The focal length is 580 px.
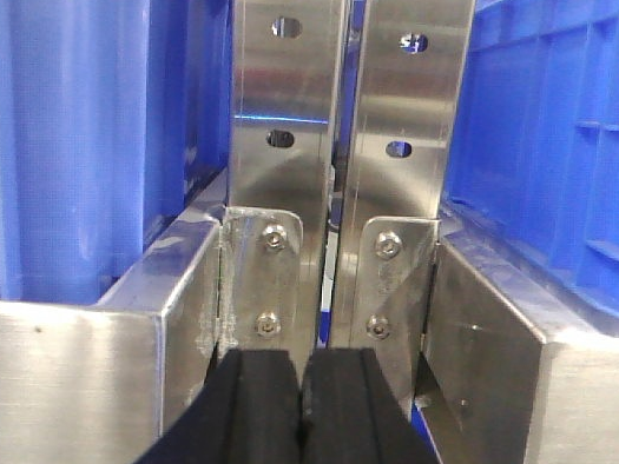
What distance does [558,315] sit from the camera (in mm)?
220

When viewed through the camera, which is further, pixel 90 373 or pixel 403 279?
pixel 403 279

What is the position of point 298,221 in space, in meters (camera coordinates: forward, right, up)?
(0.283, -0.005, 0.005)

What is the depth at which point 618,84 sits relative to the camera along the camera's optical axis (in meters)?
0.259

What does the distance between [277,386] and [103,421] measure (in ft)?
0.342

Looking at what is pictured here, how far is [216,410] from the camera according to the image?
0.091 m

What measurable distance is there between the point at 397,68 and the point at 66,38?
0.142 m

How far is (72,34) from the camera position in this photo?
19.7cm

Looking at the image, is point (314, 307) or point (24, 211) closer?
point (24, 211)

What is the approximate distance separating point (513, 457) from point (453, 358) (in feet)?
0.284

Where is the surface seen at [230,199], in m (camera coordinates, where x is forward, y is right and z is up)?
(0.293, -0.040, 0.016)

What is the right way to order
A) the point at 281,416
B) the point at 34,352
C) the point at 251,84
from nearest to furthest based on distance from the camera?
the point at 281,416 < the point at 34,352 < the point at 251,84

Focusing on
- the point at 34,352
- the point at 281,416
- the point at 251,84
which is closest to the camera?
the point at 281,416

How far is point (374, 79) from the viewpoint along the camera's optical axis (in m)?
0.268

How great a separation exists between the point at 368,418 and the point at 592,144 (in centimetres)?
23.8

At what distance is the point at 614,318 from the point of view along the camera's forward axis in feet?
0.736

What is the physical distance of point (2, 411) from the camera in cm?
17.5

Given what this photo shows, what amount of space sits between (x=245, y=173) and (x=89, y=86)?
0.290 feet

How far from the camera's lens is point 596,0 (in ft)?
0.902

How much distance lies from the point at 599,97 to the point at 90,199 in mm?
230

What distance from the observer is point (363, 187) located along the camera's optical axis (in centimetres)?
28.9

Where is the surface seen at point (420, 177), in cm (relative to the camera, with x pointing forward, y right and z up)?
(29.5, 5.6, 2.8)

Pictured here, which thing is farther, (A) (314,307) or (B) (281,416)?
(A) (314,307)
